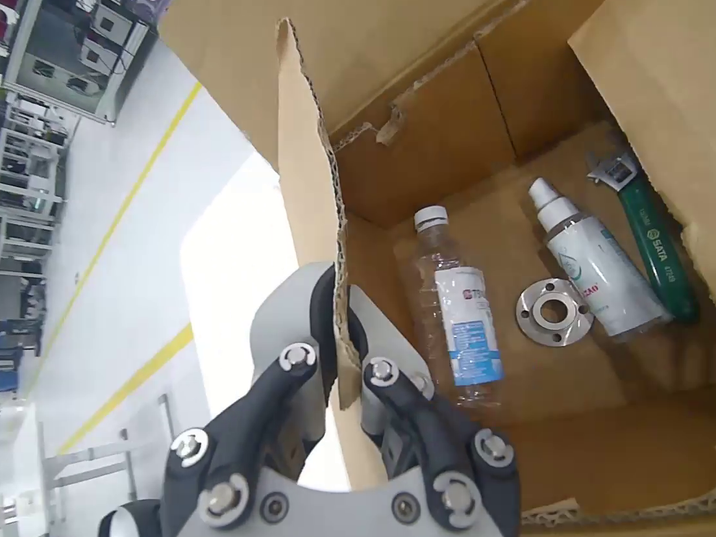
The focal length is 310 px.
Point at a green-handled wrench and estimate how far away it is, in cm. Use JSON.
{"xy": [652, 242], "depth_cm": 21.8}
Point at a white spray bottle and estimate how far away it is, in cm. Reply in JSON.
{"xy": [589, 267], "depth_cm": 22.5}
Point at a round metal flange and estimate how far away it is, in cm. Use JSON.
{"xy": [554, 312], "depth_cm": 25.9}
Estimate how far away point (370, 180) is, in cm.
26.8
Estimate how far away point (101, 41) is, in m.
2.34
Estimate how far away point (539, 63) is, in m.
0.19
